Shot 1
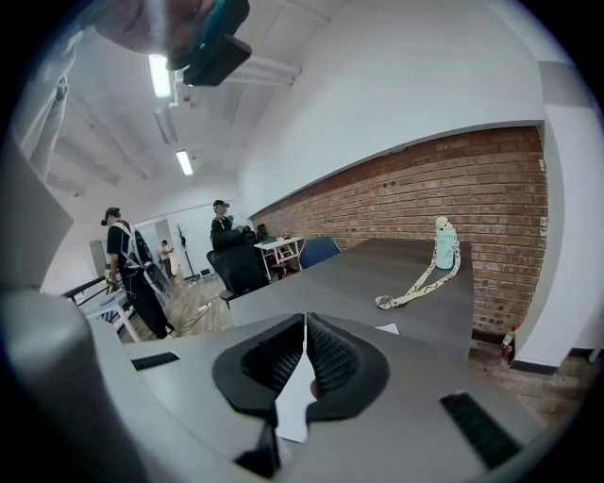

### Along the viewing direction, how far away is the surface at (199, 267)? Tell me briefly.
Approximately 4.33 m.

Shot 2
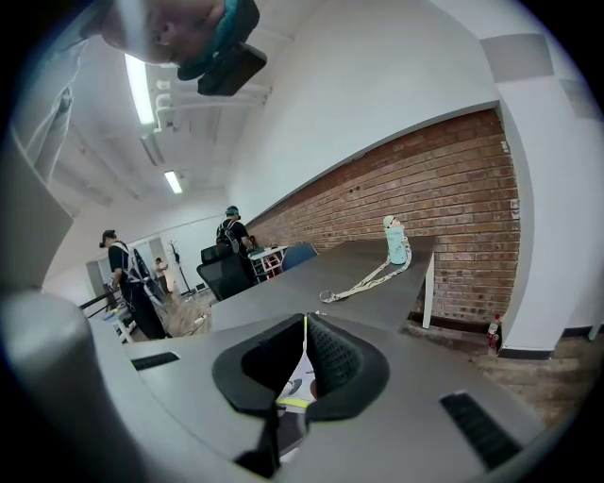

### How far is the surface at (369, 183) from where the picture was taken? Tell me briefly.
Around 1.13 m.

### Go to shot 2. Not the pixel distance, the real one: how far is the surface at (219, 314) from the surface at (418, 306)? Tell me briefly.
Best guess: 1.56 m.

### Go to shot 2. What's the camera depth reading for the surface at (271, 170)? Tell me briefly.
Approximately 2.03 m.

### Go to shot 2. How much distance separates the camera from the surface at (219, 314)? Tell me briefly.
Its depth is about 0.64 m.

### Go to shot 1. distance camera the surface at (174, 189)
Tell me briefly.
I'd say 3.74 m.

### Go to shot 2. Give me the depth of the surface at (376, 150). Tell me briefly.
It's about 0.98 m away.

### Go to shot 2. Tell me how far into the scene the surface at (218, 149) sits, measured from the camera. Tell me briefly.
The camera is 2.84 m from the surface at (218, 149).

